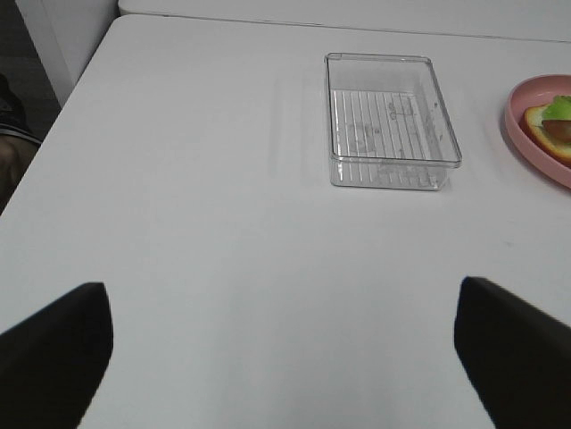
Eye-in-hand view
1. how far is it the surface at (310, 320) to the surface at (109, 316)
276 millimeters
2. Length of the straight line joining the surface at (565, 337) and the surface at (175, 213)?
394 millimeters
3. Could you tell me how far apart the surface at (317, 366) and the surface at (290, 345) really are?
27 millimeters
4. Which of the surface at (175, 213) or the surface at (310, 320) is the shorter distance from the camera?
the surface at (310, 320)
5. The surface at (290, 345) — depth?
361 millimeters
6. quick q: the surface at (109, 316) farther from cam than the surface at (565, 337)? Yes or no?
yes
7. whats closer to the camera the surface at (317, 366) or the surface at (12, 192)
the surface at (317, 366)
